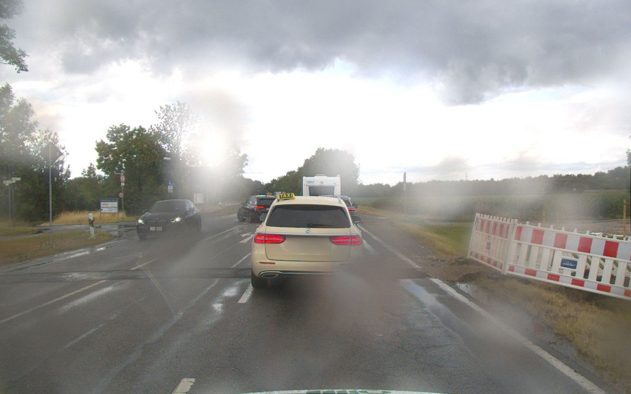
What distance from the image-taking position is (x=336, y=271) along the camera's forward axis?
7636mm

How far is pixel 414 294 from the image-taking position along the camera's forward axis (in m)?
8.34

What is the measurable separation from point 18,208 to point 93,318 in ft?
194

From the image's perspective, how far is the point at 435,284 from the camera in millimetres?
9142

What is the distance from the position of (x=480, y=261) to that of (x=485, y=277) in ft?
6.56

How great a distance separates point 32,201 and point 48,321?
58.9 m

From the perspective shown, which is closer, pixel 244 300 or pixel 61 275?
pixel 244 300

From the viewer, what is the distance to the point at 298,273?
299 inches

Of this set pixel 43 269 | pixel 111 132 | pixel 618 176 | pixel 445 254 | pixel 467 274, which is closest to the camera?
pixel 467 274

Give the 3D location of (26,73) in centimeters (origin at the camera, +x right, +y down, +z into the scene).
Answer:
(-1143, -447, 2058)

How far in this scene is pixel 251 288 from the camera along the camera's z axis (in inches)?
314

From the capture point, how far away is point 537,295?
25.4 feet

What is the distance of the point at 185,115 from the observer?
62.1m

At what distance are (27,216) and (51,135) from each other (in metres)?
10.3

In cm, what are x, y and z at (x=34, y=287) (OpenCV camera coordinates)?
(-500, 156, 927)

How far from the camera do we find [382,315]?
6.80m

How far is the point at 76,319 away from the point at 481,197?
131 feet

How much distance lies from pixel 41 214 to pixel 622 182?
59.7 m

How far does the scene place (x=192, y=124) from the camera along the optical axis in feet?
197

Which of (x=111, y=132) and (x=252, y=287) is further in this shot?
(x=111, y=132)

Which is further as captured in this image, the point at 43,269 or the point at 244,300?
the point at 43,269

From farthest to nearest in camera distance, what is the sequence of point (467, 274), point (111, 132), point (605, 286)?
1. point (111, 132)
2. point (467, 274)
3. point (605, 286)

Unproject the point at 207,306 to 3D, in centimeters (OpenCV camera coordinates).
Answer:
(-157, 149, 736)
